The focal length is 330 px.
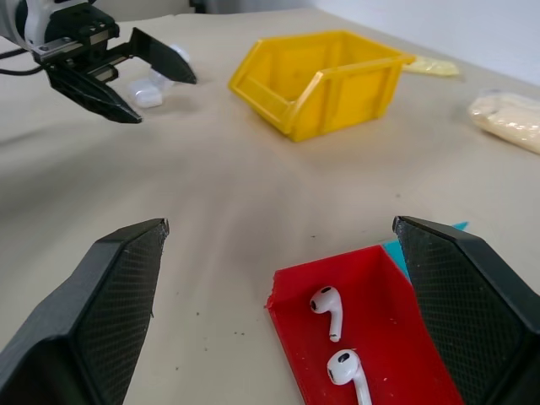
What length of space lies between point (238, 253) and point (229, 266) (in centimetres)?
1.4

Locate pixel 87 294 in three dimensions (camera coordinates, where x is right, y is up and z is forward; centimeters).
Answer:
(-3.2, -1.6, 6.0)

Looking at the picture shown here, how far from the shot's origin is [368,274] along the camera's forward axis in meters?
0.224

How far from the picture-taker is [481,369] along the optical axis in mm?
64

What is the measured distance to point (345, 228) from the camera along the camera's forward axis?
28.4 cm

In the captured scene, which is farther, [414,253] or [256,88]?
[256,88]

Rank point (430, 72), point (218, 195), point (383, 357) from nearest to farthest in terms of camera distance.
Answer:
point (383, 357), point (218, 195), point (430, 72)

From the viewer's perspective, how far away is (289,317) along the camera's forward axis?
0.214 meters

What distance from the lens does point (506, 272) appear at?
0.217ft

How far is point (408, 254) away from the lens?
0.319ft

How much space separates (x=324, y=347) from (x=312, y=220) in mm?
115

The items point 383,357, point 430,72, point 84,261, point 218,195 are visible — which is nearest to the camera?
point 84,261

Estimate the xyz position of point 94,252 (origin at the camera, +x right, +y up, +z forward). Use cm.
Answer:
(-3.8, -1.0, 7.3)

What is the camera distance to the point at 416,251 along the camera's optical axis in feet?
0.301

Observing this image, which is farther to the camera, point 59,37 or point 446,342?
point 59,37

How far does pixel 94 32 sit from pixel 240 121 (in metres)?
0.187

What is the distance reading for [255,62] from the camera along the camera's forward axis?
38.5cm

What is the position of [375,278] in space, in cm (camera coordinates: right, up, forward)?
(7.3, -4.9, 22.4)

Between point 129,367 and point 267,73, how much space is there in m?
0.386

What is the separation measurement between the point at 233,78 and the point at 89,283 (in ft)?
1.229

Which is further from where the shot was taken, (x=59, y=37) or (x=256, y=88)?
(x=256, y=88)

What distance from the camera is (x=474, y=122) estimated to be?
1.405ft
